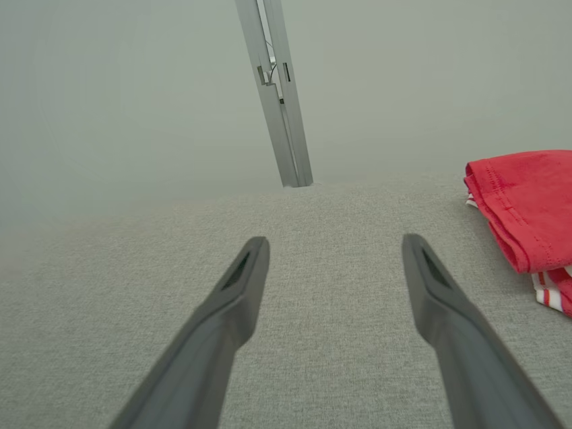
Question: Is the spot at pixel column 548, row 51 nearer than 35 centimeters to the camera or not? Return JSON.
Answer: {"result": false}

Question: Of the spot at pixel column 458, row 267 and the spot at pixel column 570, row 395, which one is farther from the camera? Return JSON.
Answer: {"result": "spot at pixel column 458, row 267"}

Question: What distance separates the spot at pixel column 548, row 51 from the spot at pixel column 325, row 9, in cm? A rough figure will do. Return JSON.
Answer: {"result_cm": 42}

